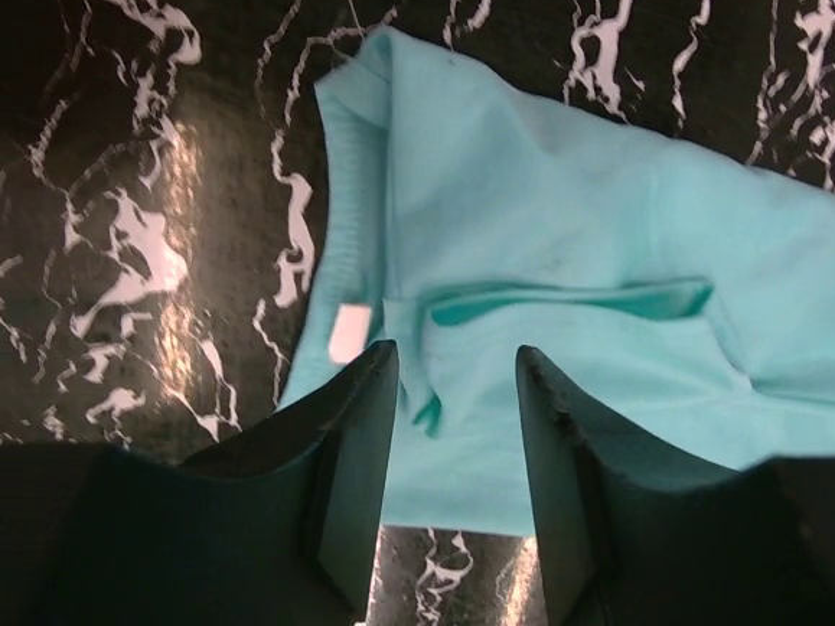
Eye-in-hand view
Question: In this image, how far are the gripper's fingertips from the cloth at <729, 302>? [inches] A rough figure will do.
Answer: 6in

